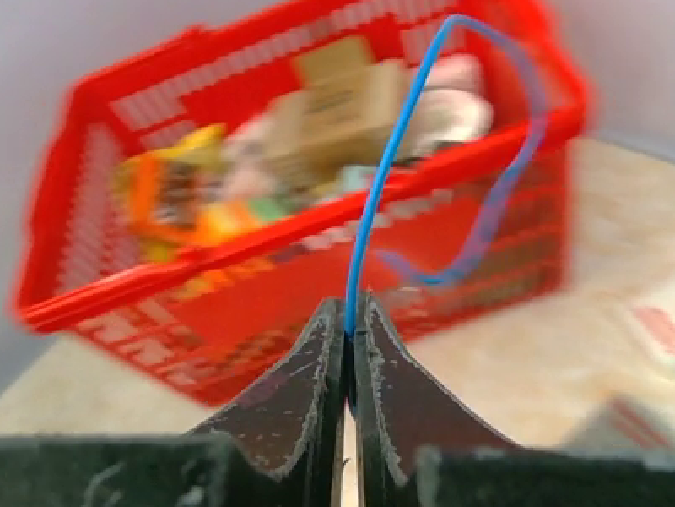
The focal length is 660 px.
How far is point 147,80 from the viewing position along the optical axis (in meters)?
0.69

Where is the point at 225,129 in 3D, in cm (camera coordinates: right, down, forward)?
(-12.5, -13.9, 74.0)

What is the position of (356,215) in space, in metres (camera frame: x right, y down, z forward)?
(0.014, -0.026, 0.451)

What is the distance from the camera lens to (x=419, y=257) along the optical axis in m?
0.53

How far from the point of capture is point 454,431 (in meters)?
0.08

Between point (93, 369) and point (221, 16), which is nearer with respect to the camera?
point (93, 369)

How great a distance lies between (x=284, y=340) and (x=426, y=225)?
17.8 cm

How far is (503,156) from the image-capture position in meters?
0.43

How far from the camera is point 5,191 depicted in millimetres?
766

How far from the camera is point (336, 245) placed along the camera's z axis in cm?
49.1

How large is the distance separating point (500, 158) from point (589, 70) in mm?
313

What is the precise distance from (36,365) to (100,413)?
140 mm

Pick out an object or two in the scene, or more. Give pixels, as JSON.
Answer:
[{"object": "blue wire", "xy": [454, 19]}]

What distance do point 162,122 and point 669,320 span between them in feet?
1.78

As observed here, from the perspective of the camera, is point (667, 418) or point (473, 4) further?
point (473, 4)

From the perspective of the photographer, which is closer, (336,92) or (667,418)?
(667,418)

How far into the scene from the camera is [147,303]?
0.51m

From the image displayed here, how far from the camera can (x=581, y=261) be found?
0.63 metres
